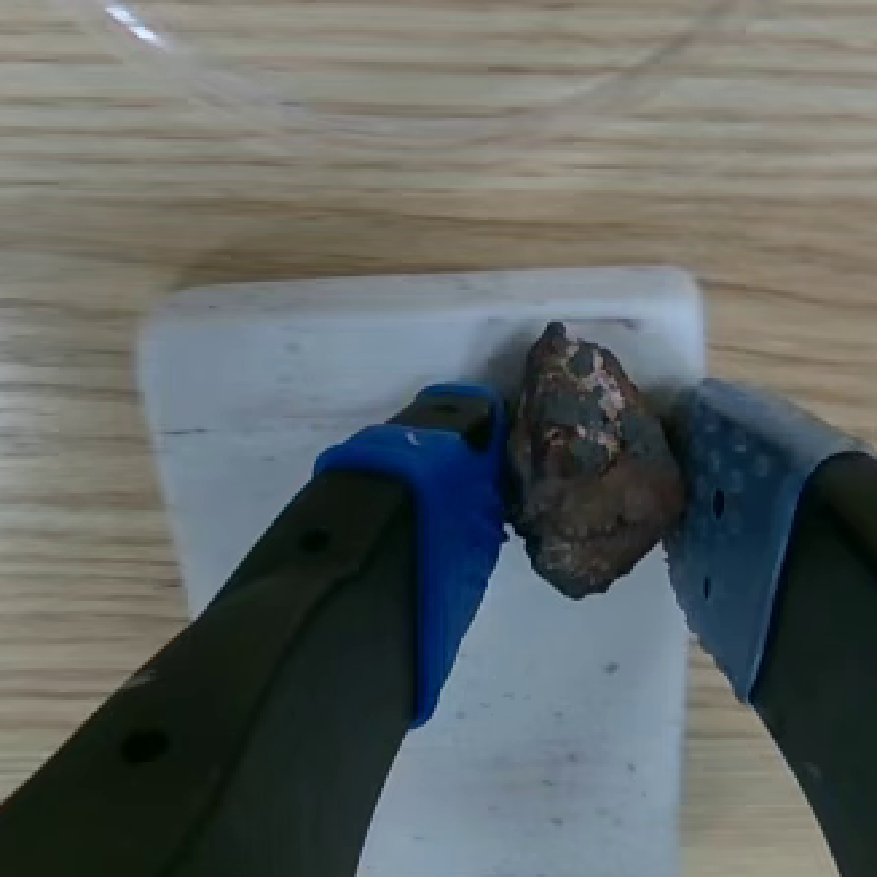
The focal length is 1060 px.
### If a grasp were aimed at the exact centre of this view, on which side of the gripper would the dark reddish-brown mineral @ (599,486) be, left or right?
right

### Is the strip of image to the left of the dark reddish-brown mineral wider than the strip to its right?
yes

